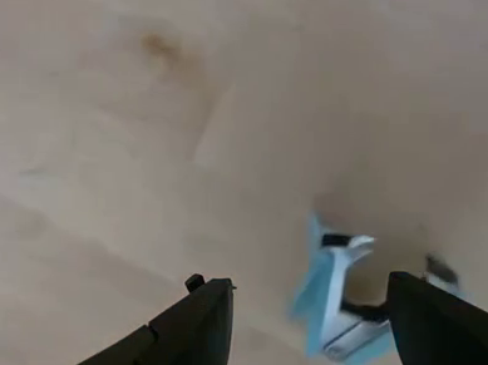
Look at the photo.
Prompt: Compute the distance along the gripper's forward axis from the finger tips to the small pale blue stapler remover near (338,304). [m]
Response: 0.019 m.

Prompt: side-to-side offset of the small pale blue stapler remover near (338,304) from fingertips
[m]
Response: Right: 0.012 m.

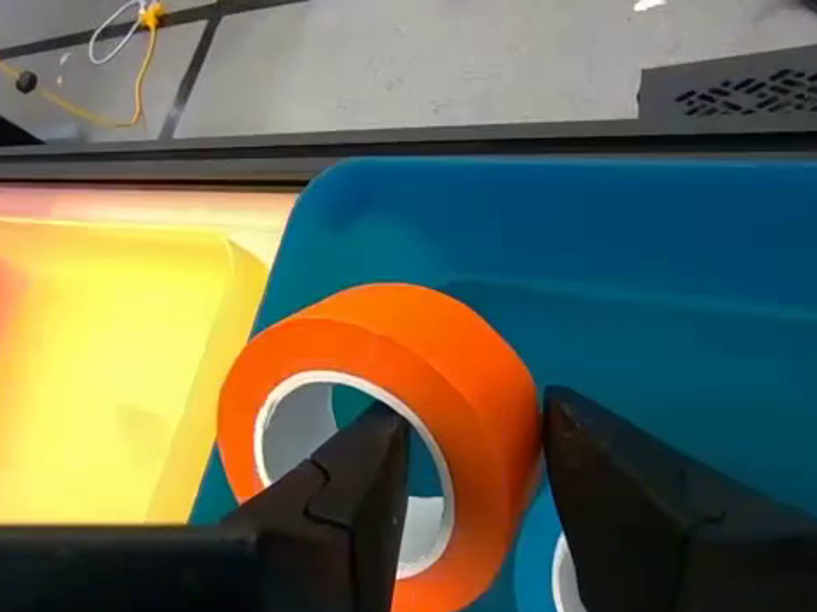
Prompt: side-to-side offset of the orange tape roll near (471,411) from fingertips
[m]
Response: Left: 0.003 m.

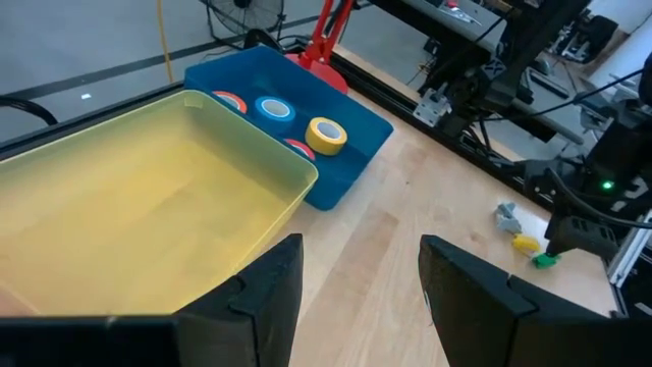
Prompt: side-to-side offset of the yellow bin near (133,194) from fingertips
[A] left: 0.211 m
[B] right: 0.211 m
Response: A

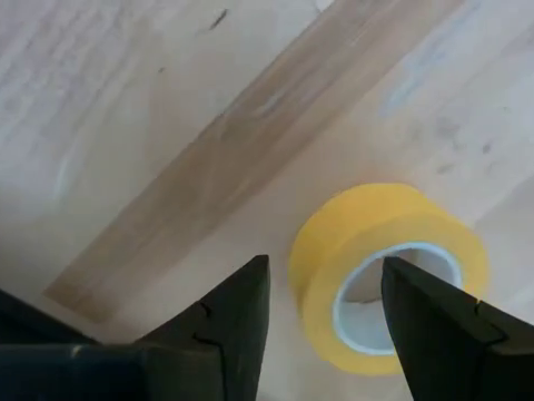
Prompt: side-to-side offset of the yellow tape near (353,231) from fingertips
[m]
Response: Right: 0.008 m.

